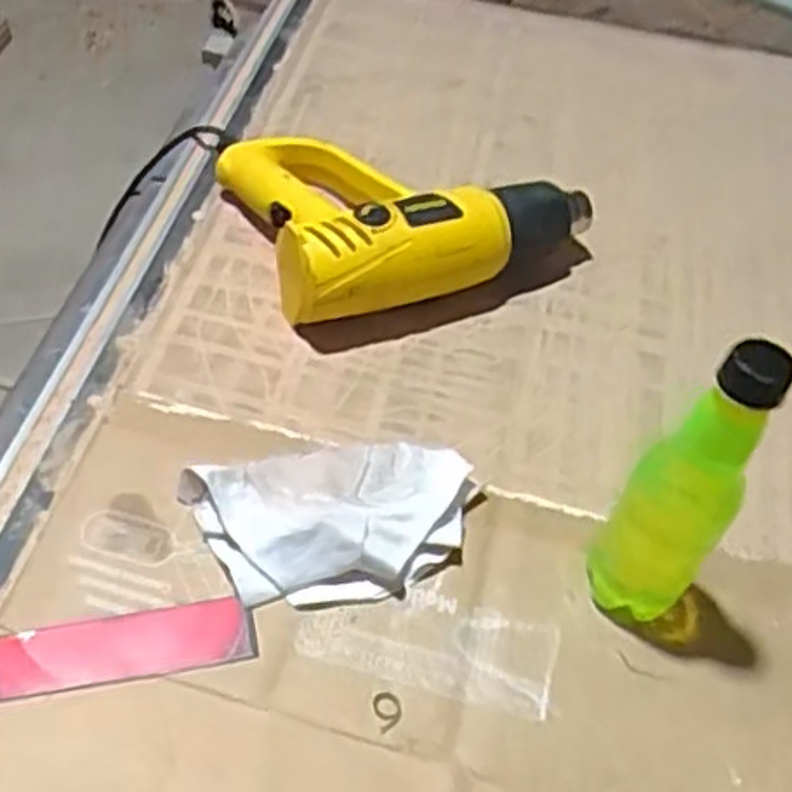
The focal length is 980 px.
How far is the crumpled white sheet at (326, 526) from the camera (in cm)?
59.0
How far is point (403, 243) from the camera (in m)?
0.72
